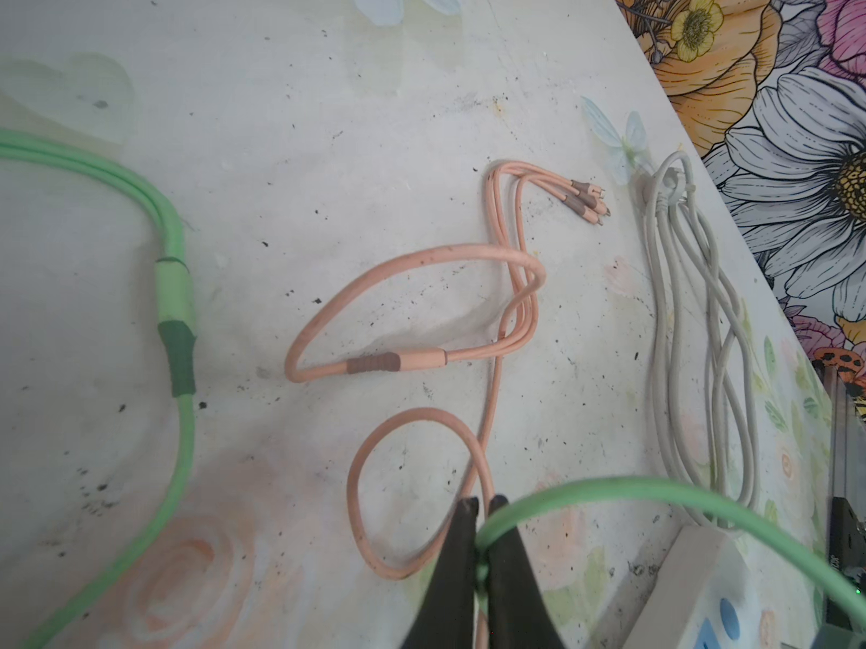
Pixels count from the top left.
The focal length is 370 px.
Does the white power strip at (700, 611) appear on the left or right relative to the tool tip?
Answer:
Right.
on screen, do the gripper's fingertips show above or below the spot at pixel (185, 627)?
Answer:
Above.
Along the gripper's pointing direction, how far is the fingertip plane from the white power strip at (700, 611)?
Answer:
Approximately 1.7 in.
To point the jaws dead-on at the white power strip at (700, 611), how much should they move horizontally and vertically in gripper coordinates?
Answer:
Right: 4.6 in; down: 5.1 in.
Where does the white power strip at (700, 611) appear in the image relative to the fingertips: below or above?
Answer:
Below.
